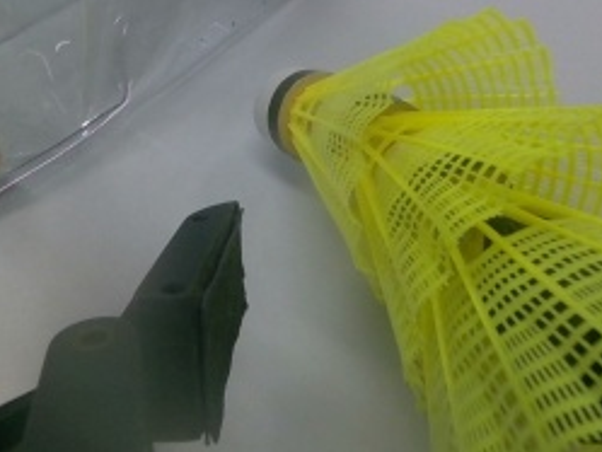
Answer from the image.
Question: How far does the camera sit from the shuttlecock at (479,221)? Give it in mm. If something is missing from the image, reply "NOT_FOUND".
Answer: ~76 millimetres

